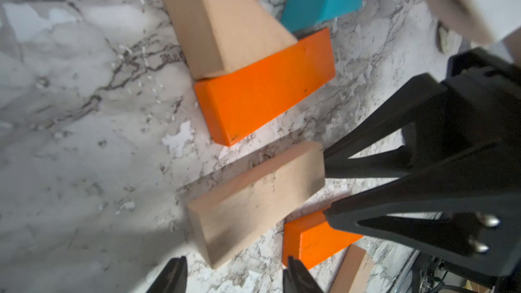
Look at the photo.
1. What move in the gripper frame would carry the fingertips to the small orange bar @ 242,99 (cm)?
0.4 to the right, 5.9 up, 3.6 forward
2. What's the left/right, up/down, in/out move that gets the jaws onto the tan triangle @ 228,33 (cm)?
0.1 to the left, 8.5 up, 2.3 forward
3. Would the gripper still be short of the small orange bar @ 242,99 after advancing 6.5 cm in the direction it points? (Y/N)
N
